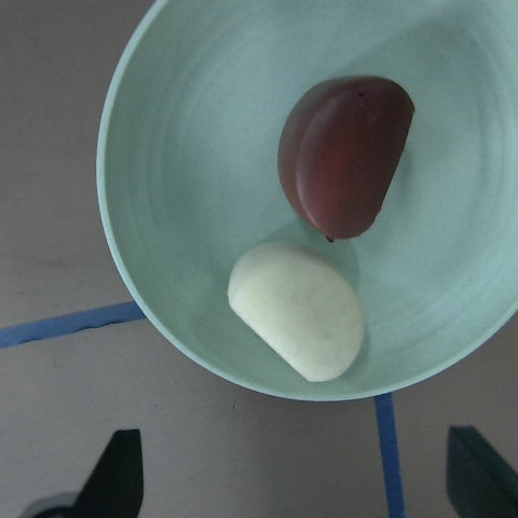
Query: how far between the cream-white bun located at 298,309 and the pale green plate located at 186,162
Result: My estimate is 78 millimeters.
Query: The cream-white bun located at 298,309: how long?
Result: Around 64 millimeters, longest side.
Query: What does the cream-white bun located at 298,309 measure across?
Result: 42 millimeters, roughly.
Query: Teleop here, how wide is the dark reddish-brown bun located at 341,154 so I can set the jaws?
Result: 46 millimeters or so.
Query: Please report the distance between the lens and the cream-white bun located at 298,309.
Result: 201 millimeters.
